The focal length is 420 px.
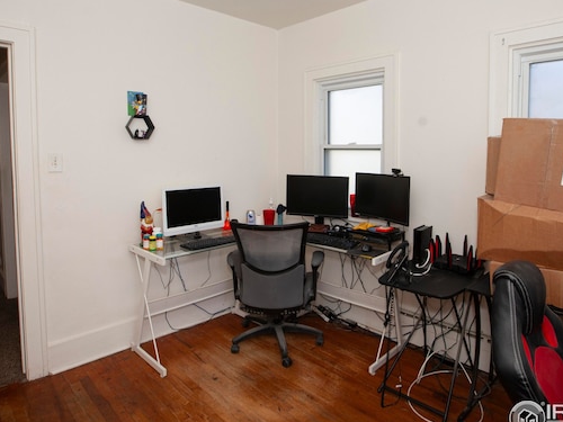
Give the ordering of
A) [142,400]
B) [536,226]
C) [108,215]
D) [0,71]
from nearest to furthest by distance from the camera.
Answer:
[536,226] < [142,400] < [108,215] < [0,71]

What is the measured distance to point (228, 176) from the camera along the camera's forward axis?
3.67 m

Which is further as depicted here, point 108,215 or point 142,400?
point 108,215

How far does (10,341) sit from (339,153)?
3.02 m

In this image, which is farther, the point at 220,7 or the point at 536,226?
the point at 220,7

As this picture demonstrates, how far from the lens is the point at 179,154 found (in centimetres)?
333

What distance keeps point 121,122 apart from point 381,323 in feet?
8.18

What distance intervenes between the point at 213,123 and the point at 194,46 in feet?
2.03

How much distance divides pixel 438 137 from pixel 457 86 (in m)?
0.35

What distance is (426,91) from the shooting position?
9.48 feet

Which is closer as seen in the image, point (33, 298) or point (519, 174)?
point (519, 174)

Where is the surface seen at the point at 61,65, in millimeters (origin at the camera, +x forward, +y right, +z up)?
(2682, -1413, 934)

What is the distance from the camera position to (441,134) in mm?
2834

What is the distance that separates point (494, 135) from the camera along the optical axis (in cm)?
256

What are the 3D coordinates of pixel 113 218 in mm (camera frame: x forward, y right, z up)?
(3005, -1205, -55)

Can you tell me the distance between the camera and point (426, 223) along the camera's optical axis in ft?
9.76

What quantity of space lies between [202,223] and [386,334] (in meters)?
1.69

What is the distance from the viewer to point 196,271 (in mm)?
3566

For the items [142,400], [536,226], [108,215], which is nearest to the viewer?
[536,226]

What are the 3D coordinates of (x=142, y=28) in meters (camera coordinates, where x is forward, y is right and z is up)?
(3.02, -1.01, 1.33)

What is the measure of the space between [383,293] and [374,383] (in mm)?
833

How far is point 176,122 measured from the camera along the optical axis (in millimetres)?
3280

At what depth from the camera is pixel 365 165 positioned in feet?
11.5
